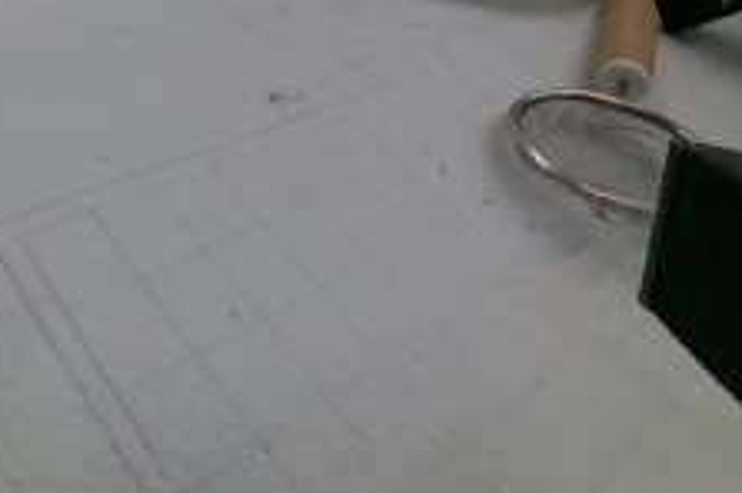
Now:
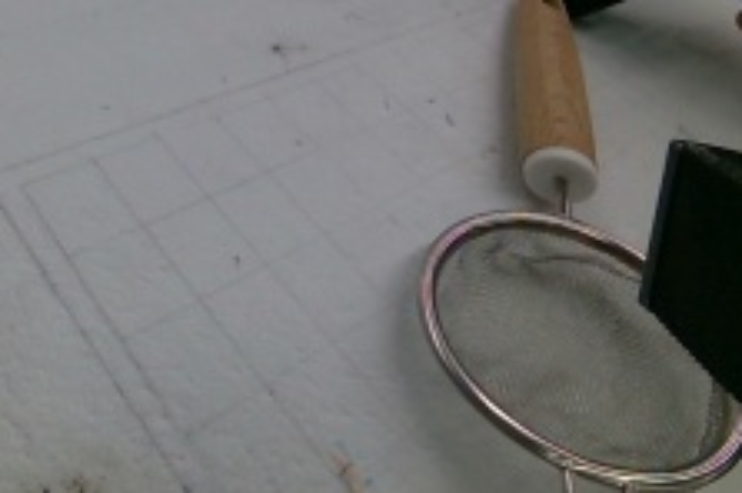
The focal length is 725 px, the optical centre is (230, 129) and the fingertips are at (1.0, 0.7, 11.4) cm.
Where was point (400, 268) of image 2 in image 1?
[396, 323]
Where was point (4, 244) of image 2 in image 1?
[3, 298]
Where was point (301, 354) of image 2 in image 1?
[296, 411]
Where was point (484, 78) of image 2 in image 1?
[476, 128]
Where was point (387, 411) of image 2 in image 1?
[382, 470]
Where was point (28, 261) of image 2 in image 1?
[26, 314]
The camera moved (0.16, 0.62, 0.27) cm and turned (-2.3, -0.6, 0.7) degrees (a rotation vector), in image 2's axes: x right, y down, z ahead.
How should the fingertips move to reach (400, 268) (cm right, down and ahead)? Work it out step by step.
Same point in image 1: (396, 323)
Lens distortion: small
With the camera's turn undone = (396, 323) rotated by (2.3, 0.6, -0.7) degrees = (405, 290)
Shift in y = 290 - 268 = 22 px
Pixels from centre = 290 - 129 = 161 px
Depth = (focal length · move down - pixels from centre · move ahead) / shift = (725 · 0.62 - 161 · 0.27) / 22 = (449.5 - 43.47) / 22 = 406.03 / 22 = 18.5 cm
Right of the camera = (x - centre x) · depth / focal length = (400 - 230) · 18.5 / 725 = 4.3 cm
Down from the camera = (y - centre y) · depth / focal length = (268 - 129) · 18.5 / 725 = 3.5 cm
Offset = (right, down, depth) - fingertips = (4.3, 3.5, 18.5) - (1.0, 0.7, 11.4) = (3.3, 2.8, 7.1) cm
Would closing now pinch that exact spot? no
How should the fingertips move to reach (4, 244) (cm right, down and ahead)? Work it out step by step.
Same point in image 1: (3, 298)
Lens distortion: small
With the camera's turn undone = (3, 298) rotated by (2.3, 0.6, -0.7) degrees = (15, 270)
Shift in y = 270 - 244 = 26 px
Pixels from centre = 270 - 129 = 141 px
Depth = (focal length · move down - pixels from centre · move ahead) / shift = (725 · 0.62 - 141 · 0.27) / 26 = (449.5 - 38.07) / 26 = 411.43 / 26 = 15.8 cm
Right of the camera = (x - centre x) · depth / focal length = (4 - 230) · 15.8 / 725 = -4.9 cm
Down from the camera = (y - centre y) · depth / focal length = (244 - 129) · 15.8 / 725 = 2.5 cm
Offset = (right, down, depth) - fingertips = (-4.9, 2.5, 15.8) - (1.0, 0.7, 11.4) = (-5.9, 1.8, 4.4) cm
Would closing now pinch that exact spot? no
